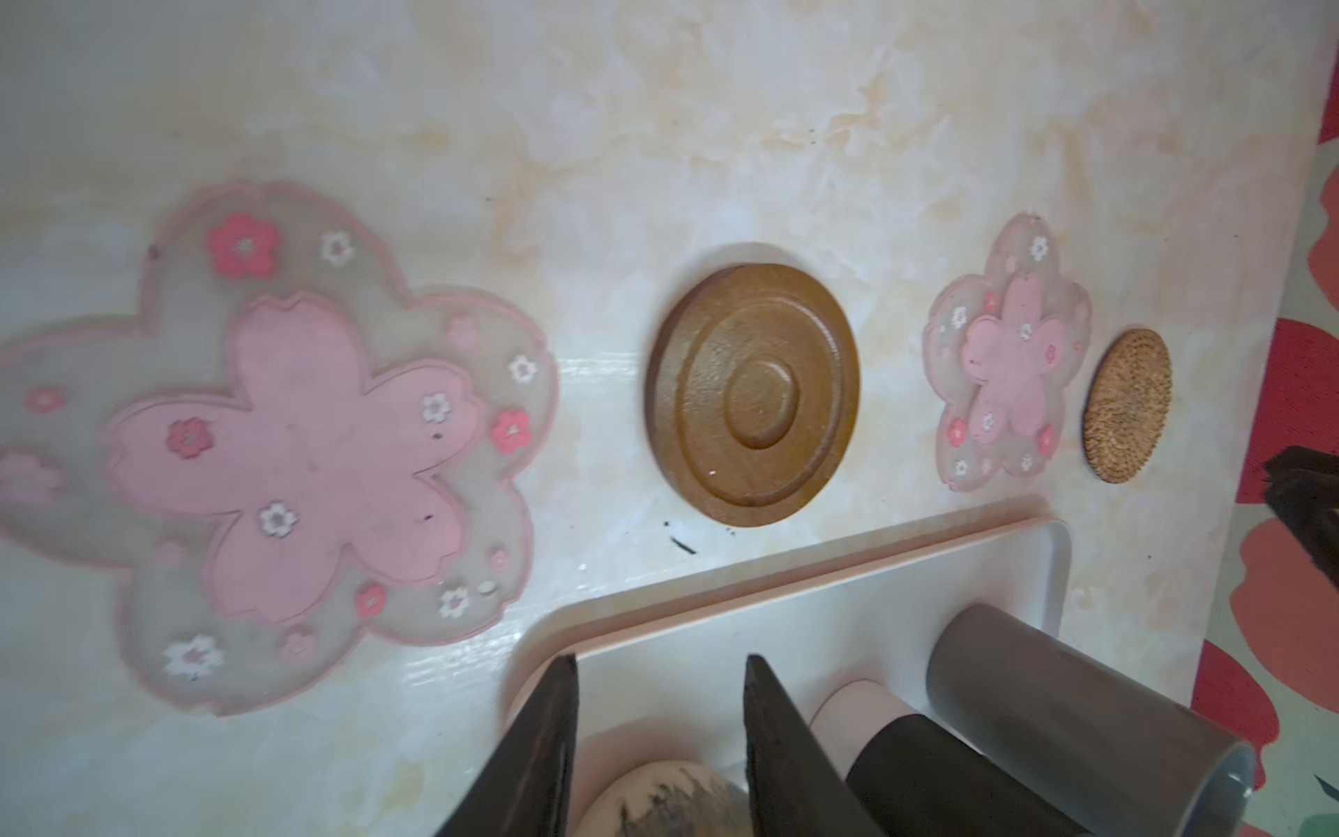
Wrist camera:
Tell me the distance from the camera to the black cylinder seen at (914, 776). Roughly 21.5 centimetres from the viewpoint.
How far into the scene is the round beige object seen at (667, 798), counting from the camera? 18.3 centimetres, roughly.
